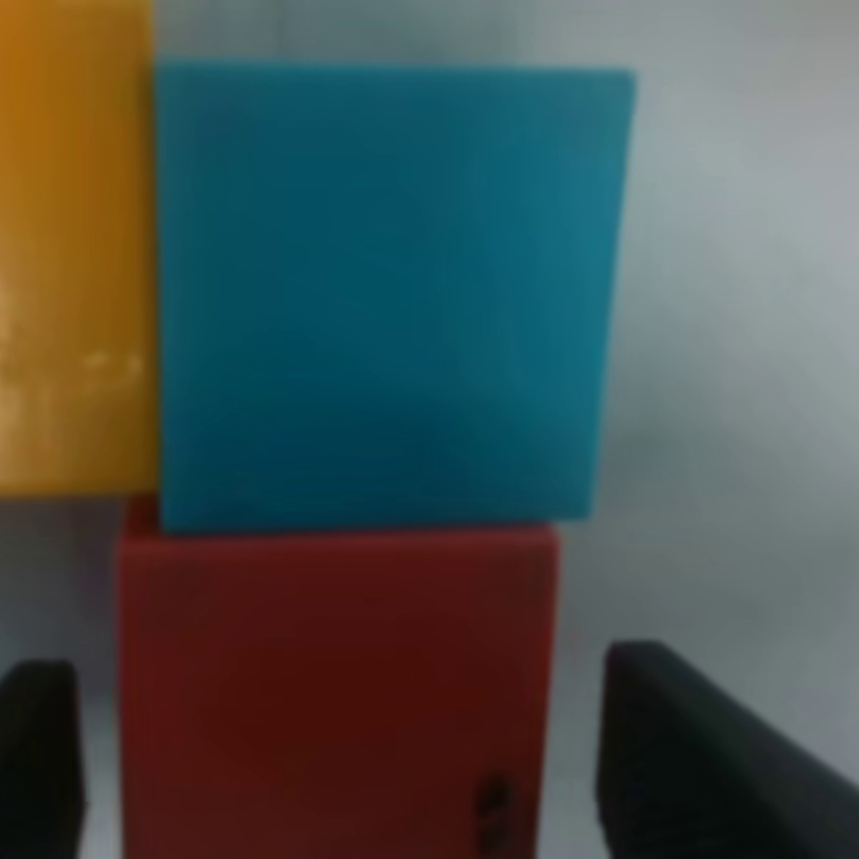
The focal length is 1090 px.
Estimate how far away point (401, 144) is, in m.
0.09
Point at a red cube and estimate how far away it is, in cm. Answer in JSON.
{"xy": [331, 688], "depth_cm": 10.2}
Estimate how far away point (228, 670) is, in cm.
10.0
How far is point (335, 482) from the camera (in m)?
0.10
